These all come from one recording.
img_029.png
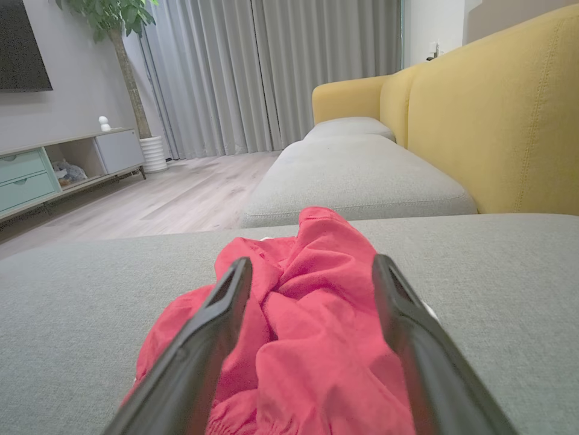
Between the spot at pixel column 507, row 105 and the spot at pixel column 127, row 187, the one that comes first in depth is the spot at pixel column 507, row 105.
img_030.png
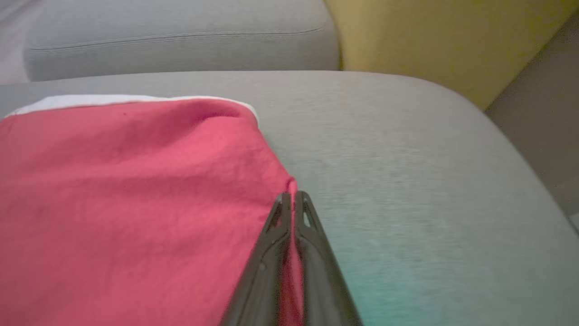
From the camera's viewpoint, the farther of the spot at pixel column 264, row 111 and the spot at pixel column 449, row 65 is the spot at pixel column 449, row 65.
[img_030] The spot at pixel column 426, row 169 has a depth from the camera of 16.9cm.
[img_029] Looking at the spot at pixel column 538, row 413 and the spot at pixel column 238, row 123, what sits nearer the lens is the spot at pixel column 538, row 413.
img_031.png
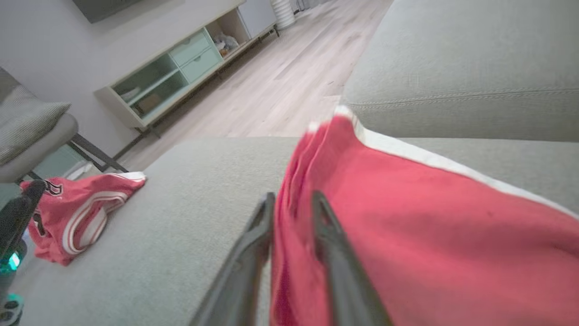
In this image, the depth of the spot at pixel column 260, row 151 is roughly 37.1cm.
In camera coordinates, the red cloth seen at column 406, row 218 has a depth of 16.9cm.
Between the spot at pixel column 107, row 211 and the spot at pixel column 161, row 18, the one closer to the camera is the spot at pixel column 107, row 211.
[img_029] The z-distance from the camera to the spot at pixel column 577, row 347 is 19.9cm.
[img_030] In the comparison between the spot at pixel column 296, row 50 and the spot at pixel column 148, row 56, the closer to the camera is the spot at pixel column 148, row 56.
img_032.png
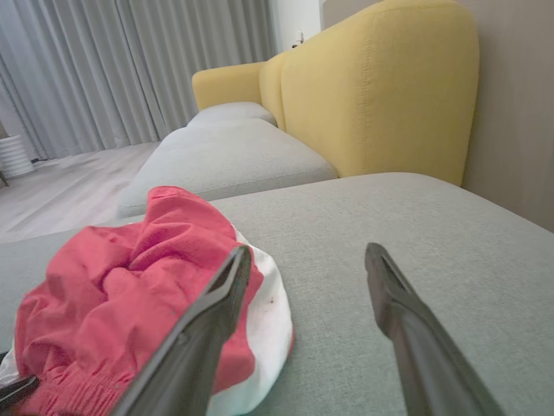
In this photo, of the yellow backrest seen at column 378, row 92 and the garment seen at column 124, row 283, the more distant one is the yellow backrest.
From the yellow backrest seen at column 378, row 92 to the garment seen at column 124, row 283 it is 61.0cm.
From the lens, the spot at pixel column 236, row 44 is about 342.5cm away.
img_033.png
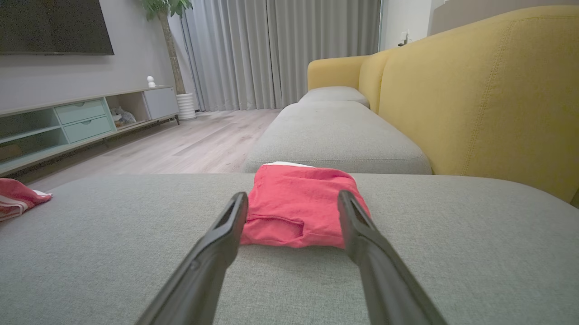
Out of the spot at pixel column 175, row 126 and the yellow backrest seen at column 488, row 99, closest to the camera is the yellow backrest seen at column 488, row 99.
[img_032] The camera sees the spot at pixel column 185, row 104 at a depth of 358.3cm.
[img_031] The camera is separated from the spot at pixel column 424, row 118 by 37.2cm.
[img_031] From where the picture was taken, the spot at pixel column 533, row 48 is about 30.8cm away.
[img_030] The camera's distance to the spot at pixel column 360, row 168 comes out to 16.6cm.
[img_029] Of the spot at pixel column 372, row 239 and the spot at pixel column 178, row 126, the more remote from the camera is the spot at pixel column 178, row 126.
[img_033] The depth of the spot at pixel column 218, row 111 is 378.7cm.
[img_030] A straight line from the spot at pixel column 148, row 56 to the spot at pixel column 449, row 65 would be 46.8cm long.
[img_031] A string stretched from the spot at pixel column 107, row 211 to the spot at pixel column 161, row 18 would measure 237.2cm.
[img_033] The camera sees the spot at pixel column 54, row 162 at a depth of 189.6cm.
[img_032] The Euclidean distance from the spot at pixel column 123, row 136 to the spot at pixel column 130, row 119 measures 22.0cm.
